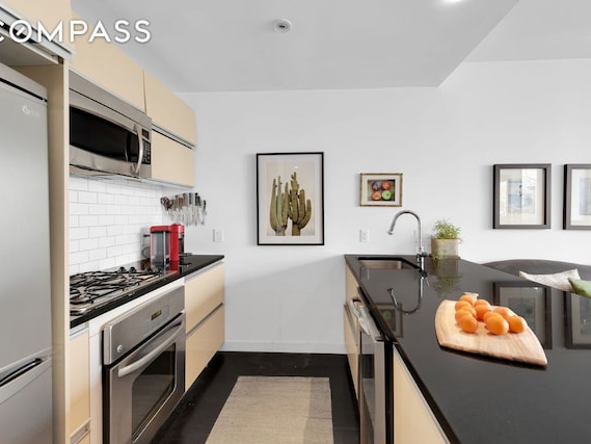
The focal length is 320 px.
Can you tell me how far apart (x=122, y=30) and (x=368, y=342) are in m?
2.24

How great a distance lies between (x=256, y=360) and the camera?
9.04ft

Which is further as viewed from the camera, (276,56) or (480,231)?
(480,231)

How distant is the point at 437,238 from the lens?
2.68m

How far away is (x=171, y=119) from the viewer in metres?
2.40

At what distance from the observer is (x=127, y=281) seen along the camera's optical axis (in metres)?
1.70

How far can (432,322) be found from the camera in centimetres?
107

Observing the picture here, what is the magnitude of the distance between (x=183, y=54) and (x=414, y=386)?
2.42m

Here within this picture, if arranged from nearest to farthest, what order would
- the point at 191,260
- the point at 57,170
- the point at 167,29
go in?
the point at 57,170 → the point at 167,29 → the point at 191,260

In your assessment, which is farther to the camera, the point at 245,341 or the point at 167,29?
the point at 245,341

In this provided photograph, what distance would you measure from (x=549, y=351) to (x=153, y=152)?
7.34 feet

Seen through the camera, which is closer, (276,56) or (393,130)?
(276,56)

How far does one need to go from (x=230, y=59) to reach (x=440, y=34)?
1.43 m

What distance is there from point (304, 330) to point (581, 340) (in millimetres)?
2208

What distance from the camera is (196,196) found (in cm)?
288

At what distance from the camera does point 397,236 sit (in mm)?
2844

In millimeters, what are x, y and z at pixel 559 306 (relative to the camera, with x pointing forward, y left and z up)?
(1288, -1074, -342)

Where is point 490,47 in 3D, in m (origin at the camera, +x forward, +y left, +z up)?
(2.48, -1.53, 1.37)

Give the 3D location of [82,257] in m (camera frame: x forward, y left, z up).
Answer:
(1.92, 1.29, -0.21)

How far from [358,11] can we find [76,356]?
6.94 ft

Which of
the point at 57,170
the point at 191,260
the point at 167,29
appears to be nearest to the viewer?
the point at 57,170

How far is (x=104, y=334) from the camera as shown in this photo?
1.32 m

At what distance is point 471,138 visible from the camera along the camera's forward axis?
277 cm
